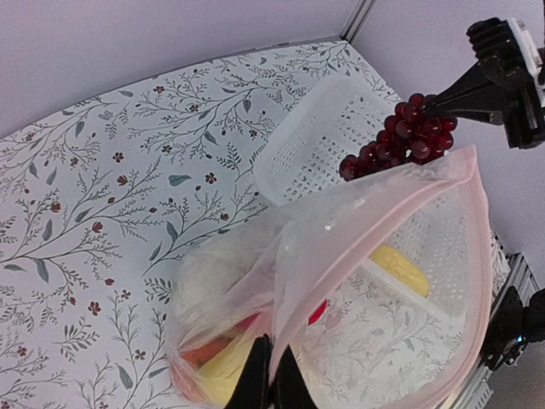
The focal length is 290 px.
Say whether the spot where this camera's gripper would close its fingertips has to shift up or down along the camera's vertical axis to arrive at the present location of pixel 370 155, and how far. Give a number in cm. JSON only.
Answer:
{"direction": "up", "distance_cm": 10.2}

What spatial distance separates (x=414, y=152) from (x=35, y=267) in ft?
1.531

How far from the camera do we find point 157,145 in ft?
1.321

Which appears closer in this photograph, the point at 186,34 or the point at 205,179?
the point at 205,179

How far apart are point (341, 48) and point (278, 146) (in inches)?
18.40

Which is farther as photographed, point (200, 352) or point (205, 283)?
point (205, 283)

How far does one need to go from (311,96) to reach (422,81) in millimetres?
408

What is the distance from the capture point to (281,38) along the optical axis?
58.2 cm

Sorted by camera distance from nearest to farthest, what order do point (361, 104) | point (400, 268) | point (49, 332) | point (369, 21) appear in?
point (49, 332), point (400, 268), point (361, 104), point (369, 21)

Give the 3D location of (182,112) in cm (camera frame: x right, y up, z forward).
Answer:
(-14.0, 14.2, 43.7)

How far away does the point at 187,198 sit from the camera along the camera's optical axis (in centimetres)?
38.3

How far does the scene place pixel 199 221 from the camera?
0.374m

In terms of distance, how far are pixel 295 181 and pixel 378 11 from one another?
0.526m

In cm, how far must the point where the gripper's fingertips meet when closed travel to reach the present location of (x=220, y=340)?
20.5

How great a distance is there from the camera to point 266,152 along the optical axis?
320 mm

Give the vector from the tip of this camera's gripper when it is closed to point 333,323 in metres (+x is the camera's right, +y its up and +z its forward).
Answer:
(0.086, -0.114, 0.269)

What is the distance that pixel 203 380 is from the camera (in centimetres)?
24.6

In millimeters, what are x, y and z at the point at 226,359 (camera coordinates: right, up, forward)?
(-41, -150, 246)

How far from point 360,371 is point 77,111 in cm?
58.7

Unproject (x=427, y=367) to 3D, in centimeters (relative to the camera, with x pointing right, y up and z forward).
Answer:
(25.1, -26.6, 36.4)

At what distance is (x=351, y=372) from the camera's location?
34.1cm

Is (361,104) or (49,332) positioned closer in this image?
(49,332)

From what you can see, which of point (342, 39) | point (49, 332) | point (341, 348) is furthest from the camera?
point (342, 39)

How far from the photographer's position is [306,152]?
0.463 meters

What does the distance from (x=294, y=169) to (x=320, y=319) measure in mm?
225

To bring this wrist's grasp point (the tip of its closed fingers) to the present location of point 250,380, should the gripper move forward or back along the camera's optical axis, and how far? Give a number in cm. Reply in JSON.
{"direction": "back", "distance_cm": 2.7}

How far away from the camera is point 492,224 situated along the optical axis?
57.2 cm
